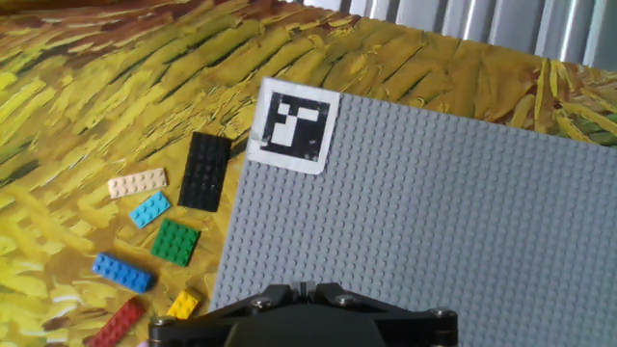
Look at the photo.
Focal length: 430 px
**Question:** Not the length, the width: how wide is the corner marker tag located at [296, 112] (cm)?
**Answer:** 6.6 cm

